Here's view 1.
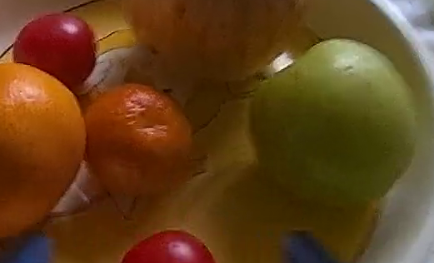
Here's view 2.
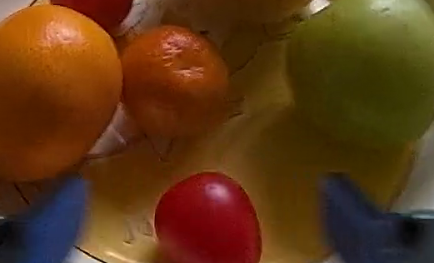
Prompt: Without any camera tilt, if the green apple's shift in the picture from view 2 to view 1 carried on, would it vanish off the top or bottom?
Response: bottom

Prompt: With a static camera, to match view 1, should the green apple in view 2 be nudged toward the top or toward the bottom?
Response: toward the bottom

